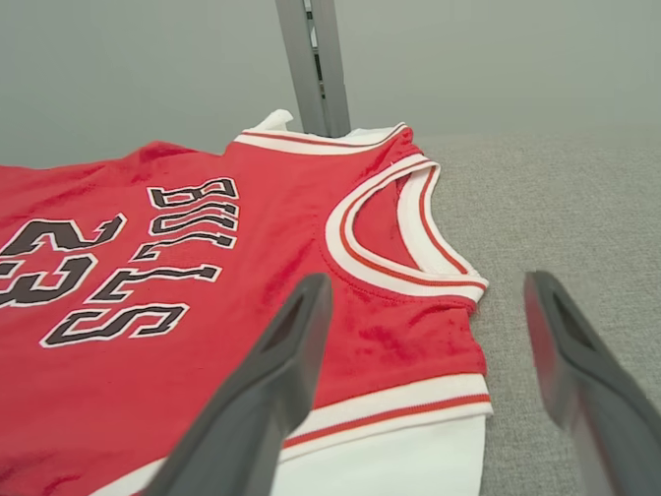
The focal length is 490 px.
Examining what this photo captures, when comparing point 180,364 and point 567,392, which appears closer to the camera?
point 567,392

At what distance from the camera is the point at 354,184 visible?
347 millimetres

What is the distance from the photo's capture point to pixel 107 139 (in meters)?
0.778

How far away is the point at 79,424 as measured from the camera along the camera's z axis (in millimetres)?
209

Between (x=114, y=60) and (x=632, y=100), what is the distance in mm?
736

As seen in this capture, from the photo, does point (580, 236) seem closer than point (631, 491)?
No

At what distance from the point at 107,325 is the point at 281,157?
188mm

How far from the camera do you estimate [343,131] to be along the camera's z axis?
73.9cm

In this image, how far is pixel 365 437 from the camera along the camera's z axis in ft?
0.613

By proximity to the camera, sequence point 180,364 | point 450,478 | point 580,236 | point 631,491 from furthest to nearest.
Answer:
point 580,236 > point 180,364 > point 450,478 > point 631,491

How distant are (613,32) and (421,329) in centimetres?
61.1

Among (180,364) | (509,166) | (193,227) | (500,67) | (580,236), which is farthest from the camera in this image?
(500,67)

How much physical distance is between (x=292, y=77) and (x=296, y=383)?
0.671 meters

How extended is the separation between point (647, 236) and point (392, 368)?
0.595 ft

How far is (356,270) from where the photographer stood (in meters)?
0.259

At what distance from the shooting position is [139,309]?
0.863 ft

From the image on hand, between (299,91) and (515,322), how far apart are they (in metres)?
0.567

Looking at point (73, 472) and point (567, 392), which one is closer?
point (567, 392)

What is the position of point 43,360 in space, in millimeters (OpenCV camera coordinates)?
(-133, 53, 248)

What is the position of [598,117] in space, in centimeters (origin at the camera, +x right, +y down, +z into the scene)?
(39.8, -19.5, 66.8)

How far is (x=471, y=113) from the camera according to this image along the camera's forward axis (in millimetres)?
695

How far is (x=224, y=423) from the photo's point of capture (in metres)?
0.072

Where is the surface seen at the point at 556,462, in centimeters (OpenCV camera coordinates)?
(8.4, 8.1, 17.0)
